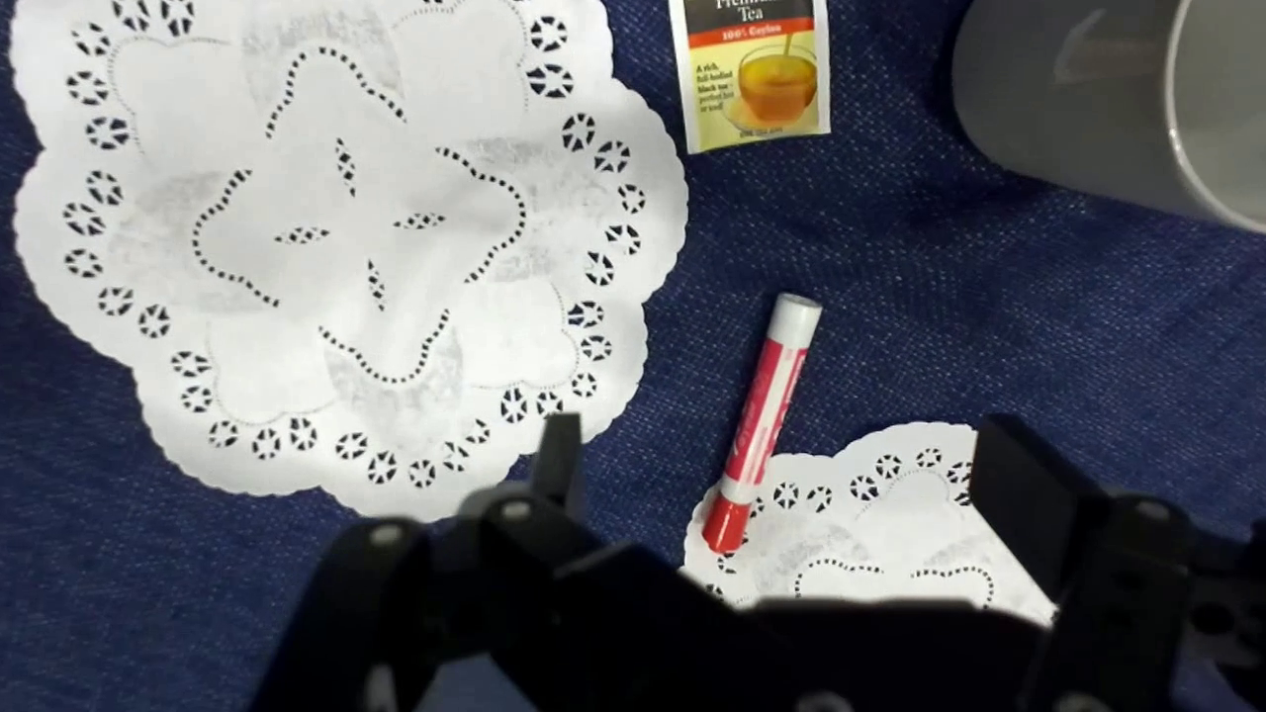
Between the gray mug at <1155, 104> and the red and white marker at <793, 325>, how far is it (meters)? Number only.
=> 0.134
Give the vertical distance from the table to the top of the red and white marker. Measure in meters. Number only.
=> 0.019
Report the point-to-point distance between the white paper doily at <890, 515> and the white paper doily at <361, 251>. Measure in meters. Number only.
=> 0.255
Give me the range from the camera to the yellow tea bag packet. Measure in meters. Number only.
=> 0.263
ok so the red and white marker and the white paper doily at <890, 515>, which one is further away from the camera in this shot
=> white paper doily
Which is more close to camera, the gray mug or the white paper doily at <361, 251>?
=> gray mug
